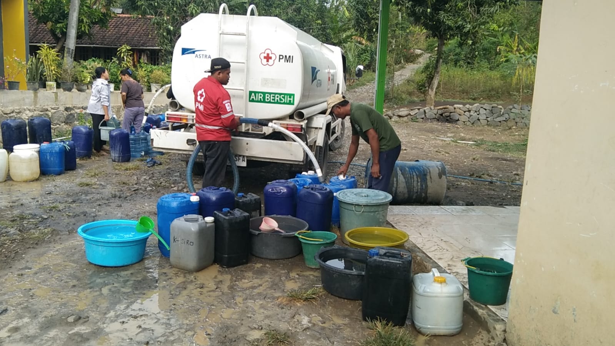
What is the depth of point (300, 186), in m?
6.305
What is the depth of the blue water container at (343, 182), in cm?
628.1
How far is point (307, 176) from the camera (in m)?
6.633
